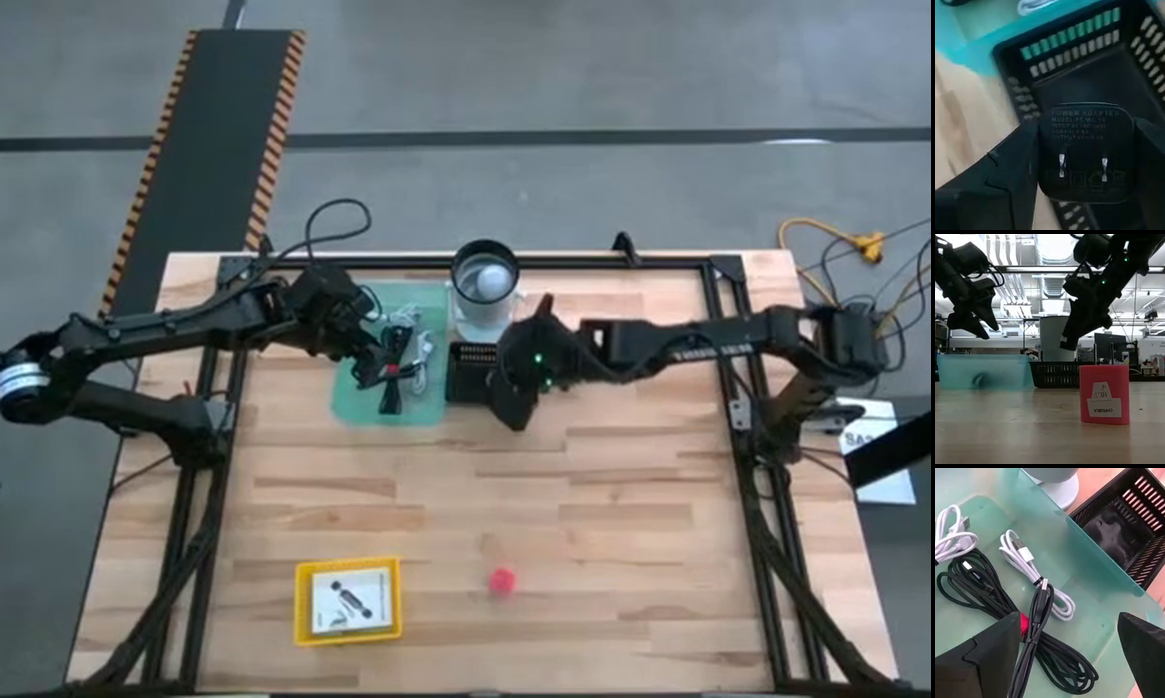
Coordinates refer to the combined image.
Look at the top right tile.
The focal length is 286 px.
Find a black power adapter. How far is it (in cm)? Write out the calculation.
Location: (1084, 147)
Edges: (1086, 102), (1086, 202)
Size in the image = 202 - 102 = 100 px
True size: about 3.1 cm
Depth = focal length * true size / size in the image = 286 * 3.1 / 100 = 8.9 cm
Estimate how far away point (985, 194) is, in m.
0.055
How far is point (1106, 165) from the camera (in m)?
0.089
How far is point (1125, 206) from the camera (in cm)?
19.1
